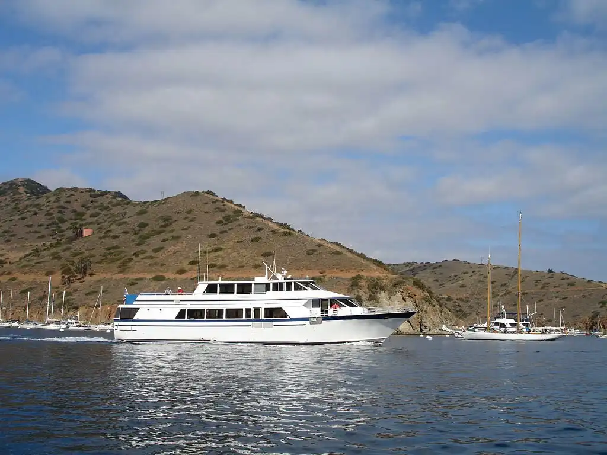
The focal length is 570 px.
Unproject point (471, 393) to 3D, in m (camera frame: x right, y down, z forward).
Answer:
(7.26, 7.18, 24.56)

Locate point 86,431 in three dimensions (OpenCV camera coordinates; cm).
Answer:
(-641, 602, 1681)

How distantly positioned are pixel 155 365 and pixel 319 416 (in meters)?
17.3

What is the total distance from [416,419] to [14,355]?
29.8 metres

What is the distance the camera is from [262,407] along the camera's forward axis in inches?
811

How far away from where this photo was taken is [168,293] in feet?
162

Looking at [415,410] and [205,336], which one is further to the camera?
[205,336]

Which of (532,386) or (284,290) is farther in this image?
(284,290)

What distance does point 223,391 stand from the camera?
23.9 metres

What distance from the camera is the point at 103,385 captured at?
83.7ft

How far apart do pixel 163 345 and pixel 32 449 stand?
33.3 metres

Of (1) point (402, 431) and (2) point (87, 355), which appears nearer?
(1) point (402, 431)

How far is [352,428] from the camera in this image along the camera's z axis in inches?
691

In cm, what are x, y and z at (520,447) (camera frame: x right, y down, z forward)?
(592, 601, 1552)

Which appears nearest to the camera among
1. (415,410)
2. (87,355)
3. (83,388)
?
(415,410)

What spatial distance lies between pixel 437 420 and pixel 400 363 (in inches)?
689

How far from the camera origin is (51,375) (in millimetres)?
28312

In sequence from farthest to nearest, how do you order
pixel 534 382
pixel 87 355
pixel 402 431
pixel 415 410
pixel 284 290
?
1. pixel 284 290
2. pixel 87 355
3. pixel 534 382
4. pixel 415 410
5. pixel 402 431

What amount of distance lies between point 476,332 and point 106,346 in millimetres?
44459

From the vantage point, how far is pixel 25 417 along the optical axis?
18.3 meters

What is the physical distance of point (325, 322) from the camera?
1781 inches

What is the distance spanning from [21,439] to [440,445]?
457 inches

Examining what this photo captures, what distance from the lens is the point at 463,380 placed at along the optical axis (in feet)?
95.7
